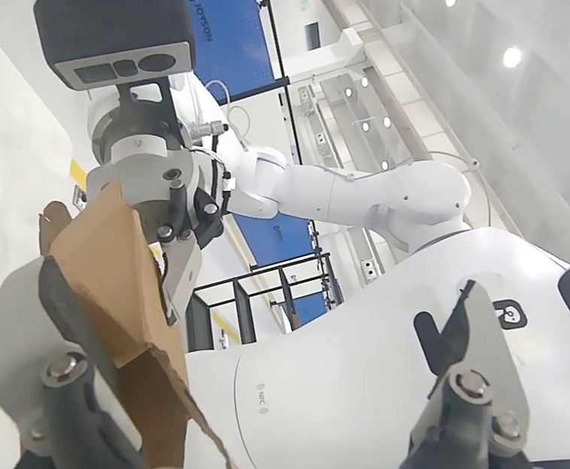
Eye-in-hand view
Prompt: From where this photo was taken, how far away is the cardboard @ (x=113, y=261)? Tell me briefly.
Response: The cardboard @ (x=113, y=261) sits about 15.0 cm away.

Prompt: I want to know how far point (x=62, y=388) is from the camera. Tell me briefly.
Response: 6.8 cm from the camera.

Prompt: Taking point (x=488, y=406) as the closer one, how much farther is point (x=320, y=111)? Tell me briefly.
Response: My estimate is 620.4 cm.

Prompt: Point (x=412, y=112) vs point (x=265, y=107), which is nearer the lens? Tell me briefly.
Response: Should be point (x=265, y=107).

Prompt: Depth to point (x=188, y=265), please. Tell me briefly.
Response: Roughly 19.6 cm.

